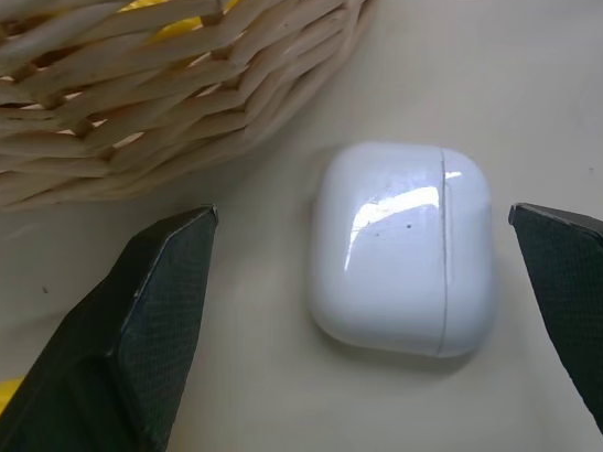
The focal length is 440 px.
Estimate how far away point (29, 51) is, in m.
0.07
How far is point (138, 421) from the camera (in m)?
0.06
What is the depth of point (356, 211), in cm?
10.5
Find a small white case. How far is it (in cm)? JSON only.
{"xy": [404, 247], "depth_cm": 9.9}
